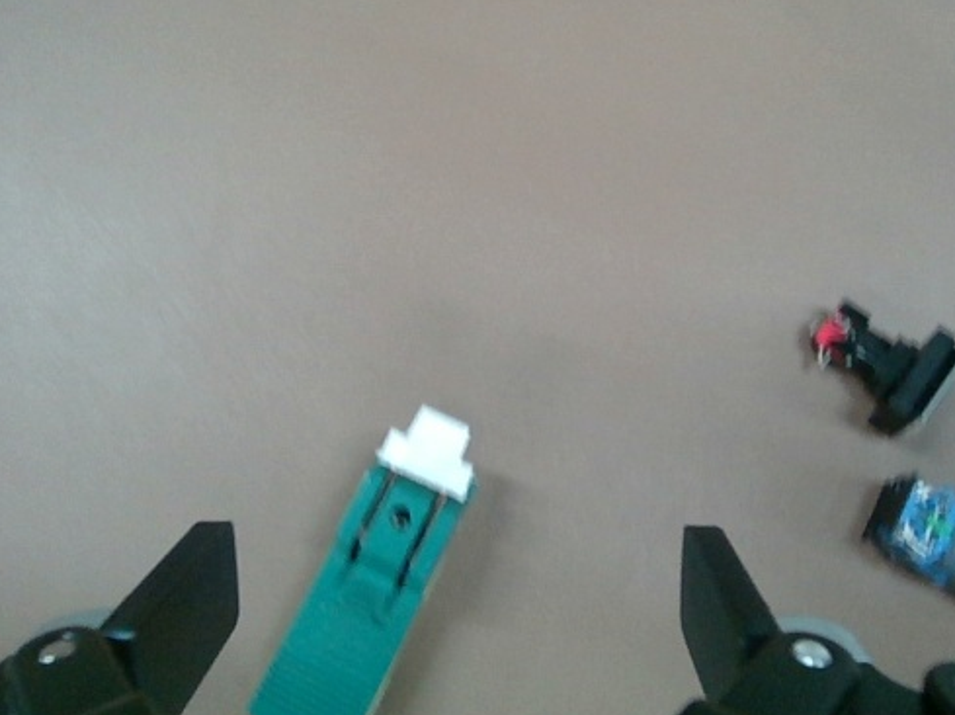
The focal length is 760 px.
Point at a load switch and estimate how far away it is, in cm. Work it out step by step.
Position in the image: (366, 606)
Edges: (327, 556), (421, 603)
Span in pixels = √((421 − 327)² + (603 − 556)²) = 105 px
True span ≈ 4.3 cm
Distance from the camera = focal length × true span ÷ span in pixels = 760 × 4.3 ÷ 105 = 31.1 cm
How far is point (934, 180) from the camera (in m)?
0.43
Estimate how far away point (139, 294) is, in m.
0.37
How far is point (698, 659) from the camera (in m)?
0.14
